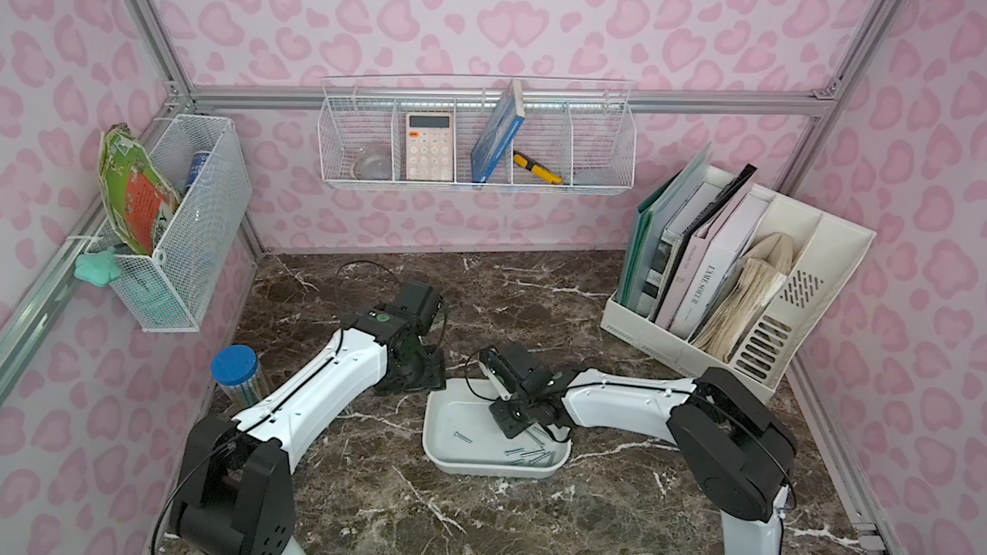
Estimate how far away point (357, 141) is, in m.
1.018
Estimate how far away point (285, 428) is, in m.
0.476
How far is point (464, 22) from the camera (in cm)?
89.3
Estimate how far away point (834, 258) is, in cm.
92.1
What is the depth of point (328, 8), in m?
0.871
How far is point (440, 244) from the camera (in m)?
1.268
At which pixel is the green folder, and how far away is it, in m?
(652, 216), 0.847 m
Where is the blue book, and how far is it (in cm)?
(509, 113), 88.3 cm
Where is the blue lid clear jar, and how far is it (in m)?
(234, 367), 0.794 m
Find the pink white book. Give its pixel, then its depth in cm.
(724, 235), 88.7 cm
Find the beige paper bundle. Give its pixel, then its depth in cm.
(762, 274), 88.2 cm
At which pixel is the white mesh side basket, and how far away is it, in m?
(171, 287), 0.743 m
